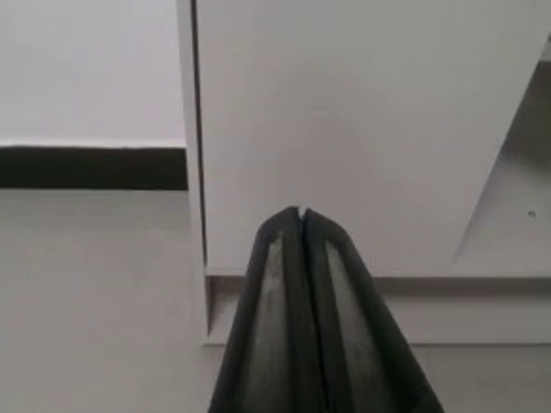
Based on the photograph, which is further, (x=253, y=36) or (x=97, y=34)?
(x=97, y=34)

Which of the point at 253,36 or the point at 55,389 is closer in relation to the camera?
the point at 253,36

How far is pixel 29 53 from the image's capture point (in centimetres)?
76.8

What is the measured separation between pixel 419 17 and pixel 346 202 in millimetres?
187

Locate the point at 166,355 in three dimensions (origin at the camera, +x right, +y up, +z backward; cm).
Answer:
(-13.7, -18.5, -74.4)

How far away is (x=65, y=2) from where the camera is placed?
73.0 centimetres

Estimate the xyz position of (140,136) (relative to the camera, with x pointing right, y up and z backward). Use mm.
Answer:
(-192, 96, -864)

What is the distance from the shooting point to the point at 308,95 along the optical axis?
50.1 centimetres

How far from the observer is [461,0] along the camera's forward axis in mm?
455

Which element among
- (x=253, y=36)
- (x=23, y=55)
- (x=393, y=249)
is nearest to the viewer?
(x=253, y=36)

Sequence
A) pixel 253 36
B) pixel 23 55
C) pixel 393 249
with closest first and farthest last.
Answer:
pixel 253 36 → pixel 393 249 → pixel 23 55

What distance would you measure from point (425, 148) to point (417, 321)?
12.34 inches

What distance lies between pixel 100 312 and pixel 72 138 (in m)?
0.252

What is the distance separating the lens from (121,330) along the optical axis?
0.760 meters

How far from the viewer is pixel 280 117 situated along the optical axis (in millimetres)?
513

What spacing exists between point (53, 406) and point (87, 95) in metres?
0.400

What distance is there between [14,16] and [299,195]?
0.428 meters

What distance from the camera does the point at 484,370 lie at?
770mm

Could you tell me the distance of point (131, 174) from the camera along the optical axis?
2.923 feet

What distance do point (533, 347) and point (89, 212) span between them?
0.633 meters

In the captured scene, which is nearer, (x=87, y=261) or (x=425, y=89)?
(x=425, y=89)

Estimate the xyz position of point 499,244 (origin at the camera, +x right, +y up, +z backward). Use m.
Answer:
(0.251, -0.044, -0.708)

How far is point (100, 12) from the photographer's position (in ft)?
2.428
